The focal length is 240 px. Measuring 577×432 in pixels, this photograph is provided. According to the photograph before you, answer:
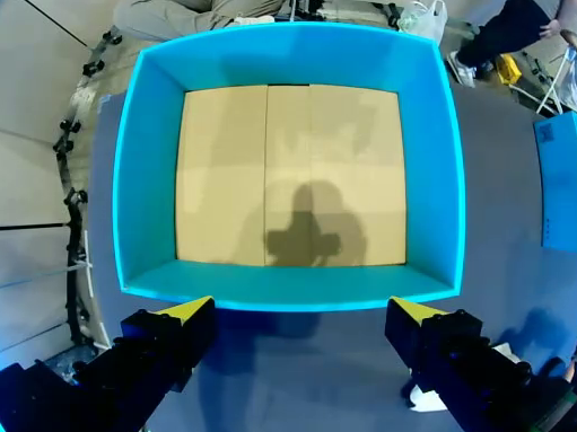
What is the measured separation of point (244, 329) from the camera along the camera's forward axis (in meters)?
0.352

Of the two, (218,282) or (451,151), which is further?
(218,282)

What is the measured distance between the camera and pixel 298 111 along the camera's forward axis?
334 millimetres

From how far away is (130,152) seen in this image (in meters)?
0.231

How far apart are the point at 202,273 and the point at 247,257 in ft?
0.246

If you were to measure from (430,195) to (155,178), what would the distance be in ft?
1.190

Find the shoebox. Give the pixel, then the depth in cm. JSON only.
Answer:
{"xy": [147, 160], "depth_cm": 26.9}

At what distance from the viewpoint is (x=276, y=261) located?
34.0cm

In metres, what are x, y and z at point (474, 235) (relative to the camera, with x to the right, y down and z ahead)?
(0.328, 0.036, 0.328)

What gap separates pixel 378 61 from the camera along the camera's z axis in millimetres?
251

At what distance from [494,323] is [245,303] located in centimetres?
51.0

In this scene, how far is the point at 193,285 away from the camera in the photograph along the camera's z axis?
0.240 m

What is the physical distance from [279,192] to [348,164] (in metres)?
0.108

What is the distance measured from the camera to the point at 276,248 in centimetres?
34.0

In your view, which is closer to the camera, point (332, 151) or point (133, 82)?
point (133, 82)

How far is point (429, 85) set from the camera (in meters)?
0.222

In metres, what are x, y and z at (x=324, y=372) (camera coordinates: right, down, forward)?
(0.058, 0.273, 0.347)

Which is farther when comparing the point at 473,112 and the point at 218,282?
the point at 473,112
